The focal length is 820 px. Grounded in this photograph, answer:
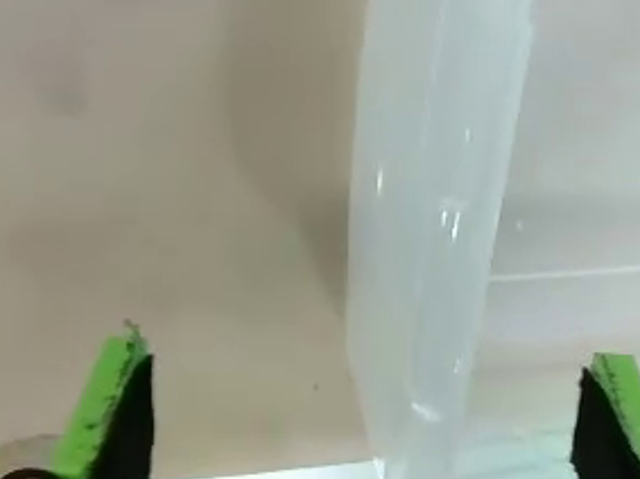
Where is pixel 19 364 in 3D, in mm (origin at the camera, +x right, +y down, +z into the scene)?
(-82, 35, 212)

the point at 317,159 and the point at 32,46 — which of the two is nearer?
the point at 32,46

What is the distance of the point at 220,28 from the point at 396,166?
5.7 cm

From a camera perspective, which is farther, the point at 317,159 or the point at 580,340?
the point at 580,340

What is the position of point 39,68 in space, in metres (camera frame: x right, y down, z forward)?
(-0.065, -0.039, 0.179)

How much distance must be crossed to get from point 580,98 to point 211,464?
0.153 m

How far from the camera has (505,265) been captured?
239mm

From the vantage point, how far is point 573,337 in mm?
258

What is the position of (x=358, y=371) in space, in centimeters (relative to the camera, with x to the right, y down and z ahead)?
(1.1, 3.9, 23.9)

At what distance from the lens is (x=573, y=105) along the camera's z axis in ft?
0.722

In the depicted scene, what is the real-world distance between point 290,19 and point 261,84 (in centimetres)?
1.7

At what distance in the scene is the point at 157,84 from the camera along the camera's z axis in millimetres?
188

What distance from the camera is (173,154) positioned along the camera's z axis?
197 mm

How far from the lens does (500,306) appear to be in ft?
0.807

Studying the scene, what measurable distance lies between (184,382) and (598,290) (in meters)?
0.132

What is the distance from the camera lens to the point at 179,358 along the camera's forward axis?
0.224 metres

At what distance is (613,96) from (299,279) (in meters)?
0.103

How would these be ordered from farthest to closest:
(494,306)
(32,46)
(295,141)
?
1. (494,306)
2. (295,141)
3. (32,46)

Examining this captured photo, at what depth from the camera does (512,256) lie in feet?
0.781

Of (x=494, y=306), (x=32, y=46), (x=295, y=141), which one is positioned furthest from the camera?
(x=494, y=306)

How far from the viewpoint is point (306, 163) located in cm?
20.7

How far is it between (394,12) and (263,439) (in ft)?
0.432
